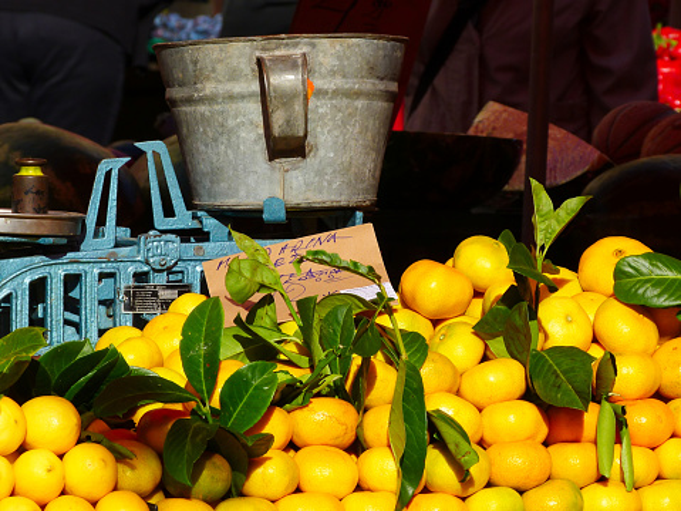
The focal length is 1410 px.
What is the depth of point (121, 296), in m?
1.539
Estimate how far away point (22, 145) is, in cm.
194.6
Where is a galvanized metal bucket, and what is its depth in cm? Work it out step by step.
Position in the image: (282, 117)
Endpoints: (177, 120), (390, 114)
Span in the image = √((390 - 177)² + (120 - 114)²) = 213 px
Actual span ≈ 23.3 cm
Distance from the camera = focal length · actual span / span in the image = 1410 · 23.3 / 213 = 154.2 cm
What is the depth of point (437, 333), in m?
1.465
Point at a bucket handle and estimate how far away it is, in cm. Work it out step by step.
Position in the image: (283, 104)
Endpoints: (282, 54), (286, 157)
Span in the image = √((286 - 282)² + (157 - 54)²) = 103 px
Actual span ≈ 10.8 cm
Distance from the camera = focal length · actual span / span in the image = 1410 · 10.8 / 103 = 147.8 cm
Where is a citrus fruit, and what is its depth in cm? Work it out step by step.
Position in the image: (606, 262)
Endpoints: (580, 283), (631, 238)
Span in the image = √((631 - 580)² + (283 - 238)²) = 68 px
Actual span ≈ 7.3 cm
Distance from the camera = focal length · actual span / span in the image = 1410 · 7.3 / 68 = 151.4 cm
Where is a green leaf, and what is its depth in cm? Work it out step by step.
Position in the image: (202, 346)
Endpoints: (202, 400), (209, 298)
Span in the image = √((209 - 202)² + (400 - 298)²) = 102 px
Actual span ≈ 9.5 cm
Distance from the camera = focal length · actual span / span in the image = 1410 · 9.5 / 102 = 131.3 cm
